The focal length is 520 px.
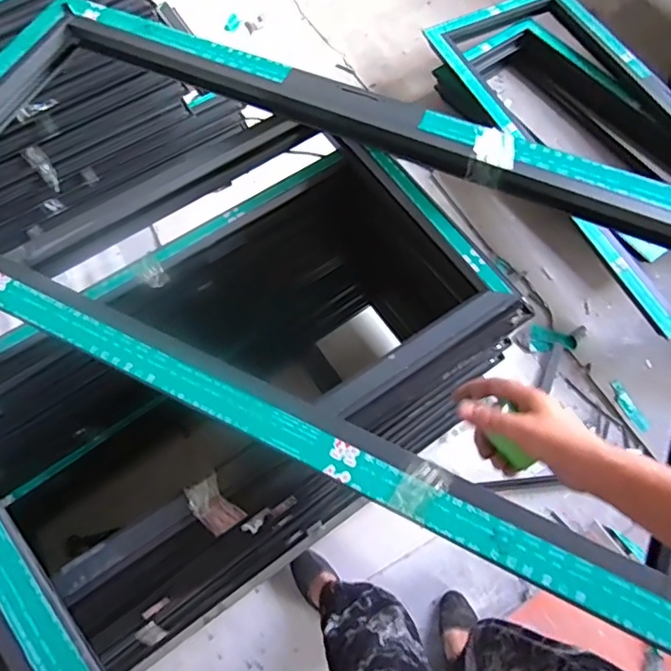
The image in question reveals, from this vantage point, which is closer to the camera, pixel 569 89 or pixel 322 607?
pixel 322 607

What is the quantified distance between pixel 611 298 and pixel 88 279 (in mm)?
1703

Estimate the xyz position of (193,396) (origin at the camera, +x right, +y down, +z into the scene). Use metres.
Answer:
(-0.180, 0.073, 0.669)

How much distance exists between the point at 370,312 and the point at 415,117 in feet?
2.631

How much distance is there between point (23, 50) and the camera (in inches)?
36.17

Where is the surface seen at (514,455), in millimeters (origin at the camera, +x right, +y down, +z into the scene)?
(165, 107, 491)

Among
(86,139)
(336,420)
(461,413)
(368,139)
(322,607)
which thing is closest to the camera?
(461,413)

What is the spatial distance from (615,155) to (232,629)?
1.979 meters

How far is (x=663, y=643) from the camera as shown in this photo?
21.76 inches

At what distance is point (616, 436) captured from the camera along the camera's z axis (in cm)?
147.7

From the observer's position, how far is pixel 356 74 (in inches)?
83.57

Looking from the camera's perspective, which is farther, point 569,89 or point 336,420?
point 569,89

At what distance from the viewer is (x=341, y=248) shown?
144.9cm

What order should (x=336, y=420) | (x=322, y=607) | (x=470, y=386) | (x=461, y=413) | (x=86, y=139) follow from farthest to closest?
(x=86, y=139), (x=322, y=607), (x=336, y=420), (x=470, y=386), (x=461, y=413)

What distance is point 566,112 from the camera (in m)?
1.972

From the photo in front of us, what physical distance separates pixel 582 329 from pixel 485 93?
85.3 cm

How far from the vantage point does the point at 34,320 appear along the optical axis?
0.714 m

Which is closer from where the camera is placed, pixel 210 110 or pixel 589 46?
pixel 210 110

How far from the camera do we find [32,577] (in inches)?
23.82

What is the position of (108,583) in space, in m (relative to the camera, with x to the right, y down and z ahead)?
(-0.312, 0.334, 0.744)

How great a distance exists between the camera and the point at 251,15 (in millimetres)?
2245

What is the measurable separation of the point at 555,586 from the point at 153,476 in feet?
3.761

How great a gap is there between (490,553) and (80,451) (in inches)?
39.46
